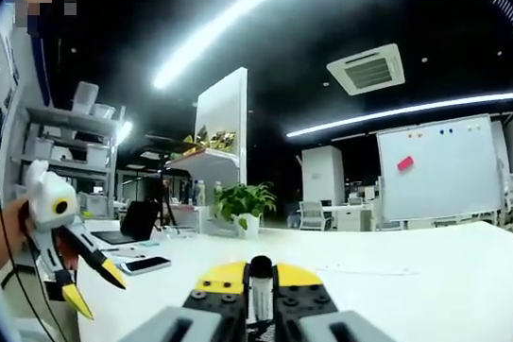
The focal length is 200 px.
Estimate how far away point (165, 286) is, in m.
0.36
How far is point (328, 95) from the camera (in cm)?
325.2
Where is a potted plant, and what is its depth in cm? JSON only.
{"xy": [247, 206], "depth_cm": 103.2}
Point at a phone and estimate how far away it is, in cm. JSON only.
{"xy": [145, 265], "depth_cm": 44.3}
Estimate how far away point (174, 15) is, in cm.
160.4
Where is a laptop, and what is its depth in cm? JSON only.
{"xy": [137, 221], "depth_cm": 90.2}
